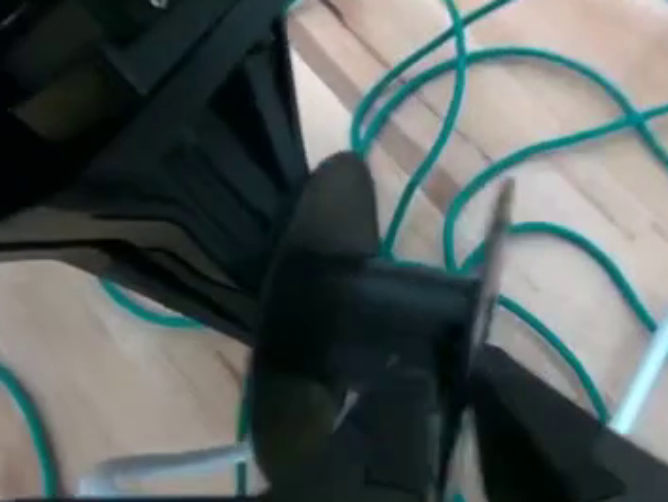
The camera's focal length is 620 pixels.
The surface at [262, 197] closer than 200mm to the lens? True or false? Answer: true
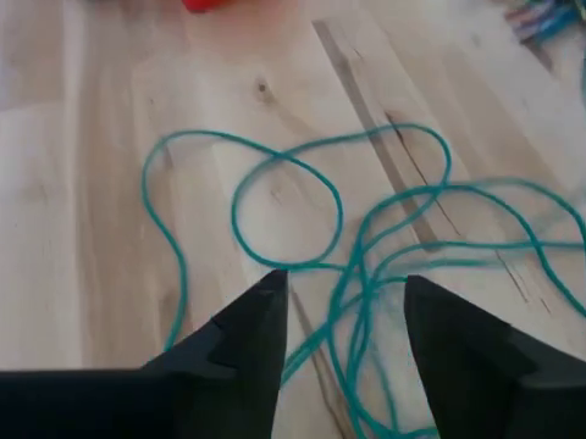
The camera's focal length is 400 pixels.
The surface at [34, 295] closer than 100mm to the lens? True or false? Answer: false
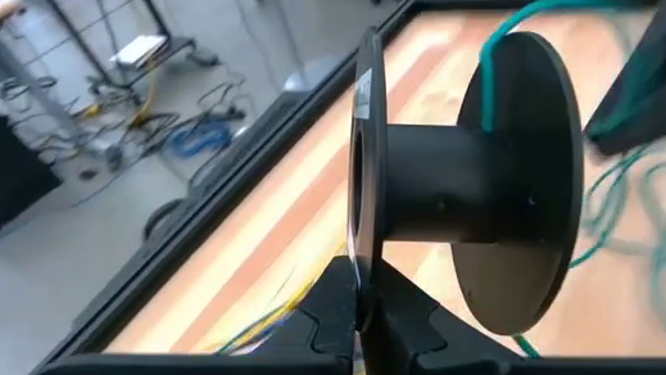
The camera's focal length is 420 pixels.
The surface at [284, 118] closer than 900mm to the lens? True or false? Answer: true
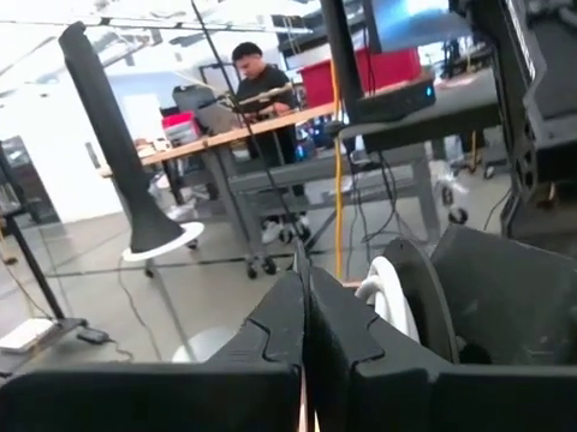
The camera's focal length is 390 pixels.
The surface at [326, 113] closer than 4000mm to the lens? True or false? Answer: true
